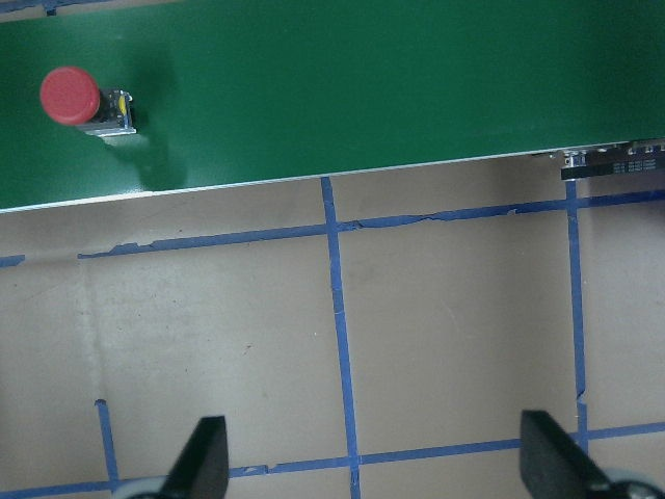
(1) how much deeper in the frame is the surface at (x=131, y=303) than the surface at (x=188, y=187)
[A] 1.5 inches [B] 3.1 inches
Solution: B
